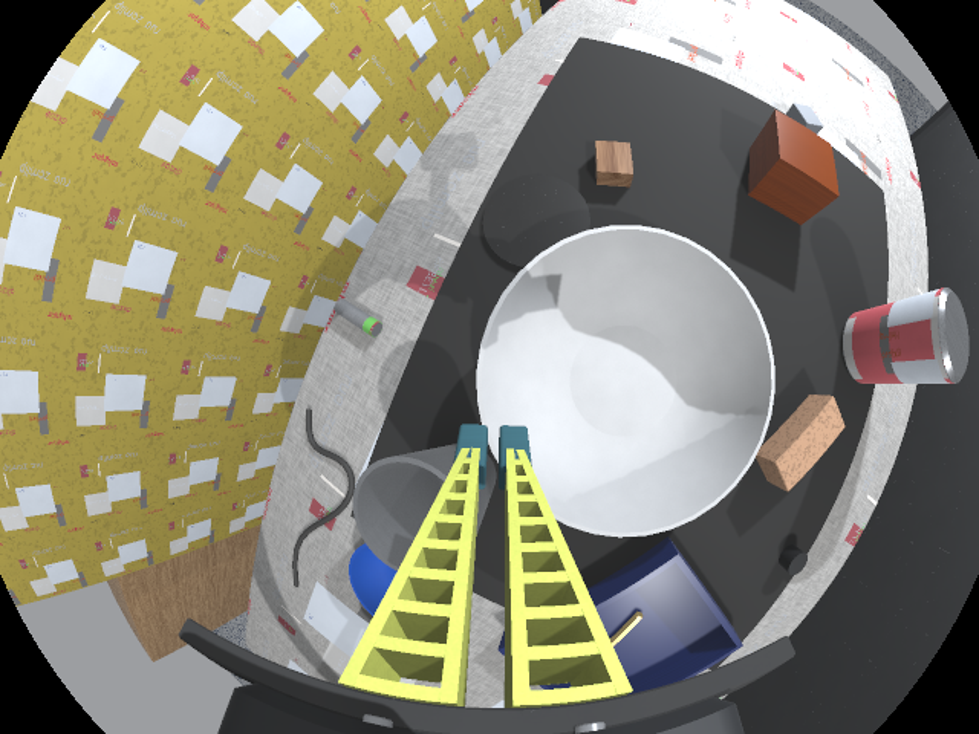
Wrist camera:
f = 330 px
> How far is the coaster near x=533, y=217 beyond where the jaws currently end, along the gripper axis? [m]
0.16 m
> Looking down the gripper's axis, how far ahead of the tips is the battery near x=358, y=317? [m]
0.15 m
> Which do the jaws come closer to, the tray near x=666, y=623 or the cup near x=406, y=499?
The cup
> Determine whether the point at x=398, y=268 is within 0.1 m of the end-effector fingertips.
No
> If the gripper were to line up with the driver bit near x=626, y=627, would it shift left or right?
Right
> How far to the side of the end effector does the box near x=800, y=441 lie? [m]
Right: 0.22 m
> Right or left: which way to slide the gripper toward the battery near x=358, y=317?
Left
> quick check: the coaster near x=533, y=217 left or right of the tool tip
Right
